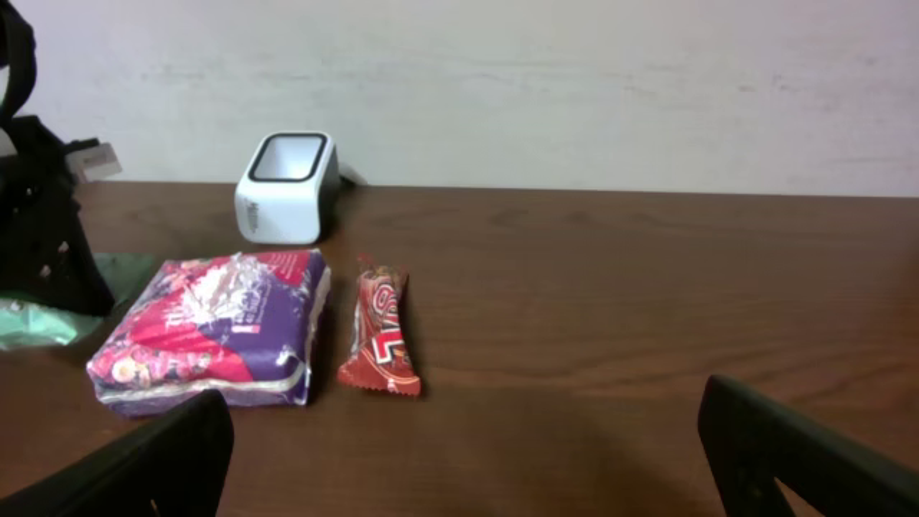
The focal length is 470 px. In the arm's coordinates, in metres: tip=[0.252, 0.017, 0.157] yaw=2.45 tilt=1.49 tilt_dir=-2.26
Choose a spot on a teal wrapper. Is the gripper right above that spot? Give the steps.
Teal wrapper: at (36, 325)
Spot straight below the gripper: below the image
Gap right in the image: about -0.288 m
Gap up in the image: about 0.185 m
Image right, in the arm's axes = (cos(yaw), sin(yaw)) = (cos(2.45), sin(2.45)) = (-0.770, 0.638)
Image up, in the arm's axes = (-sin(yaw), cos(yaw)) = (-0.638, -0.770)
Move = gap right * image right + gap up * image up = -0.288 * (-0.770, 0.638) + 0.185 * (-0.638, -0.770) = (0.104, -0.326) m
New position = tip + move = (0.252, 0.017) + (0.104, -0.326) = (0.356, -0.309) m
Length of the move = sqrt(0.104^2 + (-0.326)^2) = 0.342 m
Lined up (within 0.02 m)? 0.342 >= 0.02, so no
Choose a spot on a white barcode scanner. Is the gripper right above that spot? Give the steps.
White barcode scanner: at (289, 184)
Spot straight below the gripper: below the image
Gap right in the image: about -0.167 m
Gap up in the image: about 0.372 m
Image right, in the arm's axes = (cos(yaw), sin(yaw)) = (cos(2.45), sin(2.45)) = (-0.770, 0.638)
Image up, in the arm's axes = (-sin(yaw), cos(yaw)) = (-0.638, -0.770)
Move = gap right * image right + gap up * image up = -0.167 * (-0.770, 0.638) + 0.372 * (-0.638, -0.770) = (-0.109, -0.393) m
New position = tip + move = (0.252, 0.017) + (-0.109, -0.393) = (0.143, -0.376) m
Length of the move = sqrt((-0.109)^2 + (-0.393)^2) = 0.408 m
Lined up (within 0.02 m)? 0.408 >= 0.02, so no
